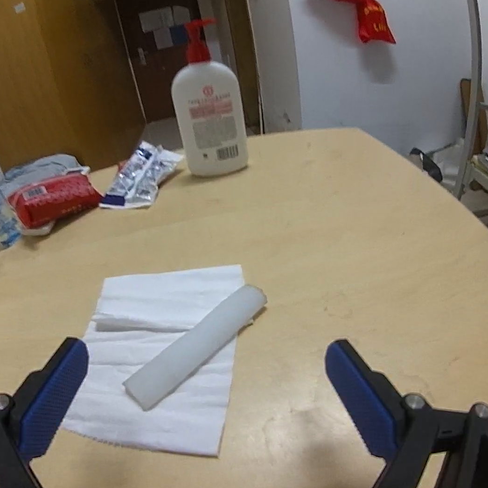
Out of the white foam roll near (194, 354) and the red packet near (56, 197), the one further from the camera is the red packet.
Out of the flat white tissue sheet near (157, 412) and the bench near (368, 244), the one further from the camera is the bench.
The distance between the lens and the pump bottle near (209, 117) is 306 millimeters.
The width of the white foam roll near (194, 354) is 24 millimeters.
